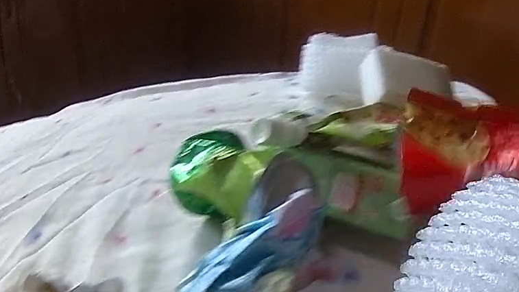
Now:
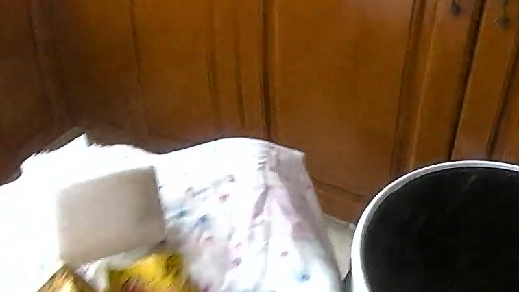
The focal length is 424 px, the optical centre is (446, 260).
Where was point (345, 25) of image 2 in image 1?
[501, 33]
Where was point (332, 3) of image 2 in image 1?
[492, 14]
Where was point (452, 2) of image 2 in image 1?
out of view
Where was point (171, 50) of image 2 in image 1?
[324, 26]
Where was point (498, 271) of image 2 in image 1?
out of view
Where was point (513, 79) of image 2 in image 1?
out of view
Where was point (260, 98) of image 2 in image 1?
hidden
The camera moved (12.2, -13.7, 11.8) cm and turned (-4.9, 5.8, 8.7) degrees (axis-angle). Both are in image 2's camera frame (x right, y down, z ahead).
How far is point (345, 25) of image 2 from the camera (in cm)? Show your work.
Match in image 1: (501, 33)
Lens distortion: too large to triangulate
Depth ≈ 58.7 cm
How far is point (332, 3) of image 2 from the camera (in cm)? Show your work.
Match in image 1: (492, 14)
Lens distortion: too large to triangulate
Depth ≈ 56.4 cm
